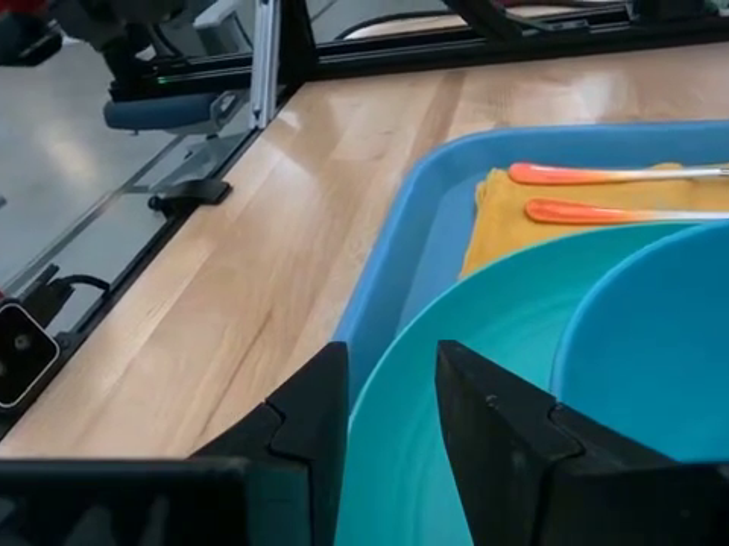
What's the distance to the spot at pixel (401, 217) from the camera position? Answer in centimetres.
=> About 28.9 cm.
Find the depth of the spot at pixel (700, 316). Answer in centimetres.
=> About 14.6 cm.
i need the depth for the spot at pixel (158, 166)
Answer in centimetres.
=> About 236.4 cm.
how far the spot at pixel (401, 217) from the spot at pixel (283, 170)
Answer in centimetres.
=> About 15.7 cm.
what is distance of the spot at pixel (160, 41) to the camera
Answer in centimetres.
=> About 62.7 cm.
